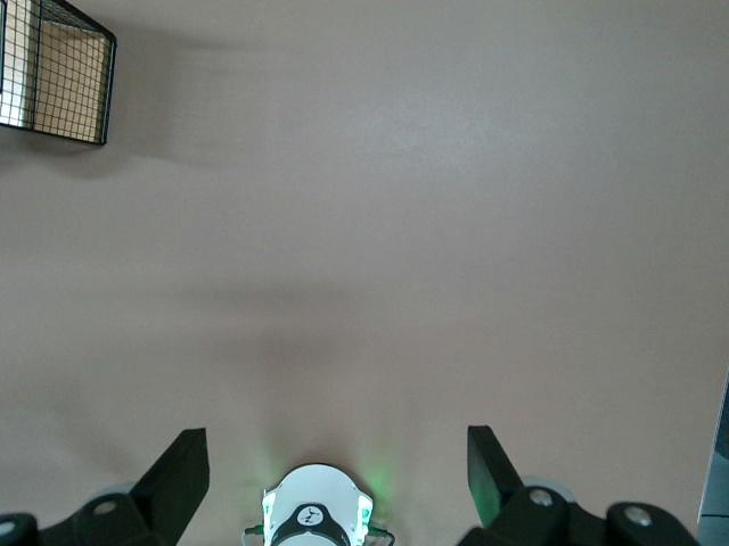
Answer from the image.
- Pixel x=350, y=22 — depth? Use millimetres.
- Pixel x=350, y=22 sits about 629 millimetres away.
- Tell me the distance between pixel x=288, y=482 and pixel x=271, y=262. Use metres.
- Estimated: 0.37 metres.
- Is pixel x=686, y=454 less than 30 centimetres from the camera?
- no
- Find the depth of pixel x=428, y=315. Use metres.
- Pixel x=428, y=315 sits about 0.70 metres away.
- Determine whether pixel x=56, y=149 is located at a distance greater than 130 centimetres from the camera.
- no
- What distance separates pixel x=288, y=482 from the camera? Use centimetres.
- About 74 centimetres.
